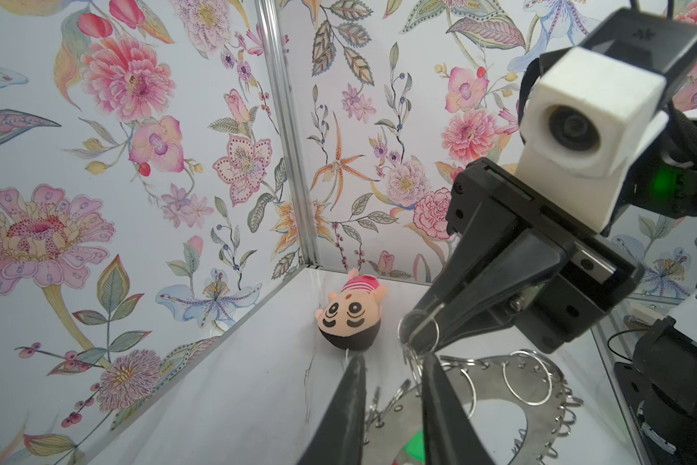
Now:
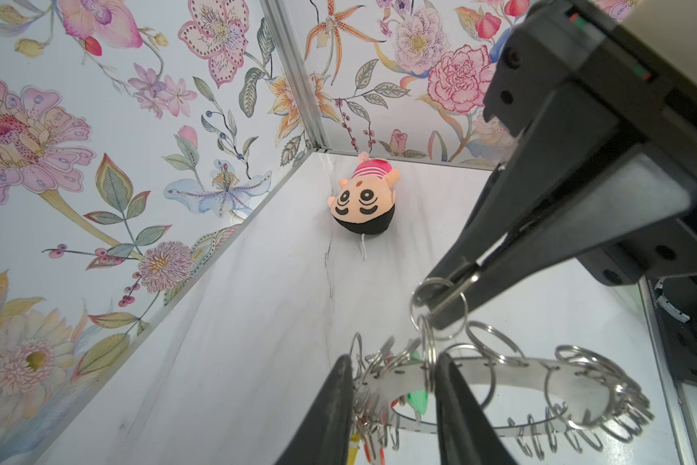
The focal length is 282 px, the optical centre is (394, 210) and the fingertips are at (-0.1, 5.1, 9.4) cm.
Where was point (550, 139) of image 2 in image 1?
[480, 226]
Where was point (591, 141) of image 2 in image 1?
[503, 226]
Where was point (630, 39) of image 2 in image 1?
[519, 182]
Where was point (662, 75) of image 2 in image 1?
[537, 198]
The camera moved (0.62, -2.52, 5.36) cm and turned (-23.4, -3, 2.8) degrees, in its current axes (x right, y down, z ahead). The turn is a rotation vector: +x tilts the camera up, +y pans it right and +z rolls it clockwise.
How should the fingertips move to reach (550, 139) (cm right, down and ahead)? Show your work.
In image 1: (480, 226)
Lens distortion: small
With the camera's turn undone = (480, 226) rotated by (23.4, 3, -2.8) degrees = (501, 101)
Shift in x = 501 - 550 = -49 px
Pixels from centre = 501 - 394 = 107 px
Depth = (focal length × move right - pixels from centre × move ahead) / shift = (282 × 0.62 - 107 × 5.36) / (-49) = (174.84 - 573.52) / (-49) = -398.68 / (-49) = 8.1 cm
Right of the camera = (x - centre x) × depth / focal length = (550 - 394) × 8.1 / 282 = 4.5 cm
Down from the camera = (y - centre y) × depth / focal length = (139 - 210) × 8.1 / 282 = -2.0 cm
Offset = (right, down, depth) - fingertips = (4.5, -2.0, 8.1) - (-0.1, 5.1, 9.4) = (4.6, -7.1, -1.3) cm
Between the fingers? no
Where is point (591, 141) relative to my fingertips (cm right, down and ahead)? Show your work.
In image 1: (503, 226)
Lens distortion: small
With the camera's turn undone = (503, 226) rotated by (23.4, 3, -2.8) degrees = (526, 99)
Shift in x = 526 - 591 = -65 px
Pixels from centre = 526 - 394 = 132 px
Depth = (focal length × move right - pixels from centre × move ahead) / shift = (282 × 0.62 - 132 × 5.36) / (-65) = (174.84 - 707.52) / (-65) = -532.68 / (-65) = 8.2 cm
Right of the camera = (x - centre x) × depth / focal length = (591 - 394) × 8.2 / 282 = 5.7 cm
Down from the camera = (y - centre y) × depth / focal length = (141 - 210) × 8.2 / 282 = -2.0 cm
Offset = (right, down, depth) - fingertips = (5.7, -2.0, 8.2) - (-0.1, 5.1, 9.4) = (5.8, -7.1, -1.2) cm
Between the fingers? no
